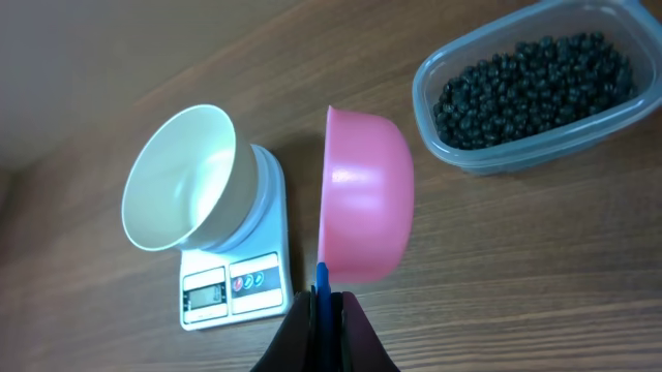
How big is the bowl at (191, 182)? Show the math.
Real span ≈ 15.7 cm
Edge pixels: (133, 243), (240, 136)
Apparent span = sqrt((240 - 133)^2 + (243 - 136)^2) = 151 px
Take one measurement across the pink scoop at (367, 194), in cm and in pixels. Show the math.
Real span ≈ 5.6 cm
Edge pixels: (362, 281), (373, 115)
Apparent span = sqrt((373 - 362)^2 + (281 - 115)^2) = 166 px
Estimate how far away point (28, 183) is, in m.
0.799
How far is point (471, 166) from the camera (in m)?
0.248
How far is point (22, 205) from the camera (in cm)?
77.2
